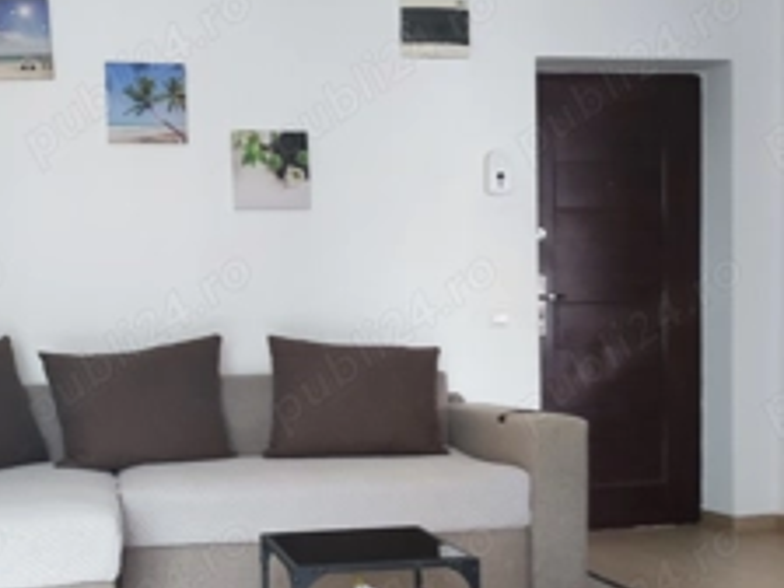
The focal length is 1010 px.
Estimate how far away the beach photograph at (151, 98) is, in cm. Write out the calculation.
Edge pixels: (105, 102), (187, 102)
Actual size: about 31.5 cm
Size in the image = 187 - 105 = 82 px
Depth = focal length * actual size / size in the image = 1010 * 31.5 / 82 = 388.0 cm
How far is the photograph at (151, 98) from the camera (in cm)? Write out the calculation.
Edge pixels: (105, 102), (187, 102)
Actual size: about 31.5 cm
Size in the image = 187 - 105 = 82 px
Depth = focal length * actual size / size in the image = 1010 * 31.5 / 82 = 388.0 cm
